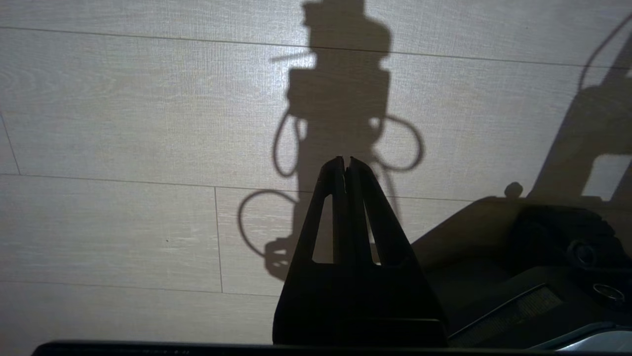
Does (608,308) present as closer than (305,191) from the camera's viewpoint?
Yes

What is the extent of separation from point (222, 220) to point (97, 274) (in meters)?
0.254

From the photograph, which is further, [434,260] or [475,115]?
[434,260]

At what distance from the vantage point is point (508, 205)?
47.7 centimetres

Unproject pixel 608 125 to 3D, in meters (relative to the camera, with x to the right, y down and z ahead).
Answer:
(0.396, -0.074, 0.432)

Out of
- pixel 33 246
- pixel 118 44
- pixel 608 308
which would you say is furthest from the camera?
pixel 33 246

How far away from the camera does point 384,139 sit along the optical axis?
1.449 ft

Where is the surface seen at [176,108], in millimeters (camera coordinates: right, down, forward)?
(-188, -96, 429)

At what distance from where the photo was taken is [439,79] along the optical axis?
16.18 inches

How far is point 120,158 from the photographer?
456 mm

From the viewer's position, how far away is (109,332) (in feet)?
1.962

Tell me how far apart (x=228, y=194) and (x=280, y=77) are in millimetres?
184

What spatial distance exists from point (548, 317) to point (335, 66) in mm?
342

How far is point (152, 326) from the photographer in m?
0.586

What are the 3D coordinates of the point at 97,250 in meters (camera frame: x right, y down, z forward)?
(-0.360, 0.116, 0.520)

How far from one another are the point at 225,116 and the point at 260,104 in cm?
5.2

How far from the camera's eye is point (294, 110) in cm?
42.8

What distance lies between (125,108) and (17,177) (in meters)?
0.213

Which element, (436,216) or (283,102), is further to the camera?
(436,216)

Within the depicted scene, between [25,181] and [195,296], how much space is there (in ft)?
1.017

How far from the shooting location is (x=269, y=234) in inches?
19.71

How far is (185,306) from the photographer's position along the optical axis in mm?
561

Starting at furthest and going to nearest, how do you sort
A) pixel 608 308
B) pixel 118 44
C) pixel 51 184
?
pixel 51 184
pixel 118 44
pixel 608 308
